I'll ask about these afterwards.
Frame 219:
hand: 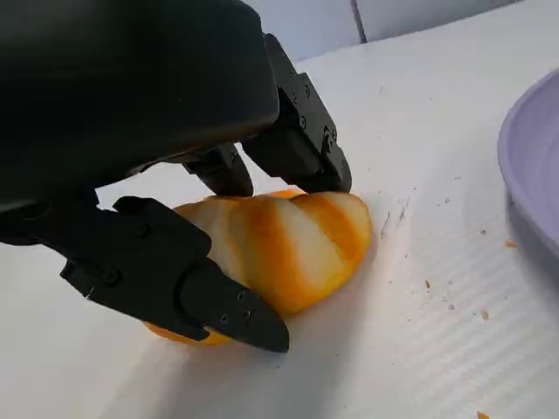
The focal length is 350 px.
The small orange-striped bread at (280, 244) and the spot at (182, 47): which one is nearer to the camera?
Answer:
spot at (182, 47)
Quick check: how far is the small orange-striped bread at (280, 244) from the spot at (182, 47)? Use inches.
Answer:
3.3
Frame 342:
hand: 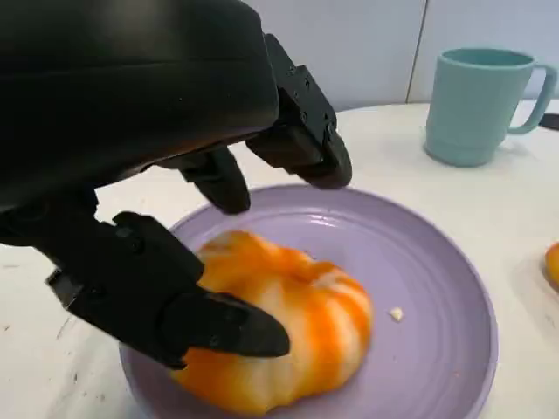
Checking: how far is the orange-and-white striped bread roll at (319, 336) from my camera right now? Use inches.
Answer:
6.1
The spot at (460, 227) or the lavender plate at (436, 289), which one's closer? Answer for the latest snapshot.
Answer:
lavender plate at (436, 289)
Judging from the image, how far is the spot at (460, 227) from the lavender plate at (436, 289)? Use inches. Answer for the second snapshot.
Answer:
3.4
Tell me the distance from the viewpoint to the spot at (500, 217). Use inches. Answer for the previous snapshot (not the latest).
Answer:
5.8
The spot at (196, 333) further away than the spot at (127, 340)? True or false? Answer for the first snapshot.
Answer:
False
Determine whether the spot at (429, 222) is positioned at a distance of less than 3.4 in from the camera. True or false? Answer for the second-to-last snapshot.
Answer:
False
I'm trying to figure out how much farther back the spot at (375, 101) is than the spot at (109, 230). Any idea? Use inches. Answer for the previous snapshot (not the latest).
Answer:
8.0
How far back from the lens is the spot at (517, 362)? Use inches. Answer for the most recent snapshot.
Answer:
7.3
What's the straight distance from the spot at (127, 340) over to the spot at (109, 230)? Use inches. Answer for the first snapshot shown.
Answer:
4.9
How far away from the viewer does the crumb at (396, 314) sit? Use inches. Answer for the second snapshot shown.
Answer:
8.0
